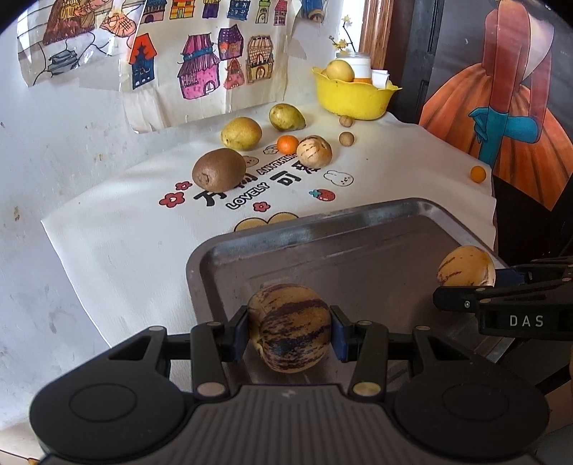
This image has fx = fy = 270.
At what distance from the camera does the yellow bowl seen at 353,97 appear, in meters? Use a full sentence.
From the lens, the yellow bowl seen at 353,97 is about 0.490 meters away.
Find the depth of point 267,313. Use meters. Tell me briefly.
The camera sees point 267,313 at a depth of 0.121 meters.
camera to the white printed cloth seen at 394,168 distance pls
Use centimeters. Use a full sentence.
From the lens, the white printed cloth seen at 394,168 is about 39.7 centimeters away.
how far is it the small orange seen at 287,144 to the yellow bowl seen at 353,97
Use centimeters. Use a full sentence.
In the real scene, the small orange seen at 287,144 and the yellow bowl seen at 353,97 are separated by 24.6 centimeters, point to point.
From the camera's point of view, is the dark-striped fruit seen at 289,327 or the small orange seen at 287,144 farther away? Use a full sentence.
Measured from the camera, the farther of the small orange seen at 287,144 and the dark-striped fruit seen at 289,327 is the small orange.
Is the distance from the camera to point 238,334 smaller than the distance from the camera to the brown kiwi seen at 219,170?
Yes.
